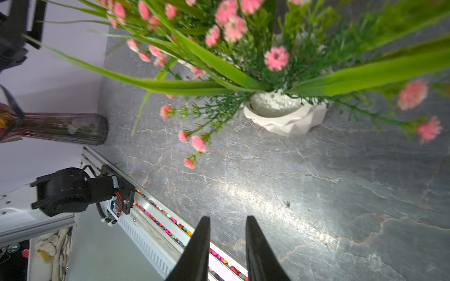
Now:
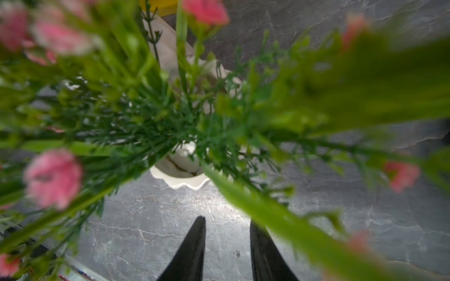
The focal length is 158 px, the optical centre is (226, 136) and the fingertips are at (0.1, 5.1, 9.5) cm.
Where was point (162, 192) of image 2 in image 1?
[227, 148]
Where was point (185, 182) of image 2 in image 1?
[272, 121]
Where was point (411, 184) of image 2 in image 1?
out of view
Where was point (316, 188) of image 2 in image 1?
[373, 157]
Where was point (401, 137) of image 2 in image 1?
out of view
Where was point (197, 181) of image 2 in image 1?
[283, 119]
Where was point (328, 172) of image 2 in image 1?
[389, 143]
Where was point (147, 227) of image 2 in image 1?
[211, 174]
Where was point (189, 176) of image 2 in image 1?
[275, 116]
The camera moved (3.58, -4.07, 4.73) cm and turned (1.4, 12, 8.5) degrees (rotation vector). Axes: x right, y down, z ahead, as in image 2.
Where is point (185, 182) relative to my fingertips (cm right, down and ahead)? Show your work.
Match in image 1: (272, 121)
Lens distortion: small
Corrected for the turn = (272, 121) rotated by (-1.4, -12, -8.5) degrees = (235, 121)
Disparity in y = 121 − 182 = -61 px
Pixels from centre = 121 − 136 = -15 px
Depth = (focal length × move down − pixels from centre × move ahead) / disparity = (158 × (-4.07) − (-15) × 4.73) / (-61) = (-643.06 − (-70.95)) / (-61) = -572.11 / (-61) = 9.4 cm
Right of the camera = (x − centre x) × depth / focal length = (185 − 226) × 9.4 / 158 = -2.4 cm
Down from the camera = (y − centre y) × depth / focal length = (182 − 136) × 9.4 / 158 = 2.7 cm
From the fingertips = (right, down, depth) − fingertips = (-2.4, 2.7, 9.4) − (0.1, 5.1, 9.5) = (-2.5, -2.4, -0.1) cm
Is that point where the fingertips would close? no
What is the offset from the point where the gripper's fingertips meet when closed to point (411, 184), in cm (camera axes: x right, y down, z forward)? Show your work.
Match in image 1: out of view, so can't triangulate
Depth by eye ≈ 12.2 cm
Right of the camera ≈ 14.4 cm
Down from the camera ≈ 3.5 cm
From the fingertips = (right, down, depth) − fingertips = (14.4, 3.5, 12.2) − (0.1, 5.1, 9.5) = (14.3, -1.6, 2.7) cm
Is that point where the fingertips would close? no
